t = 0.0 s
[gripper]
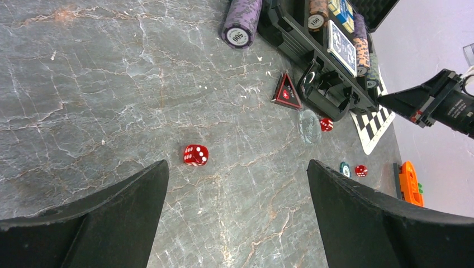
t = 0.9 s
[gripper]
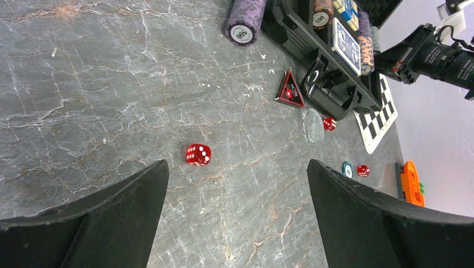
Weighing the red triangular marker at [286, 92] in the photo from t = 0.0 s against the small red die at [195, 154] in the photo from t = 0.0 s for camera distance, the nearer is the small red die.
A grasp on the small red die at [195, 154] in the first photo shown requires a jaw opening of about 2.4 centimeters.
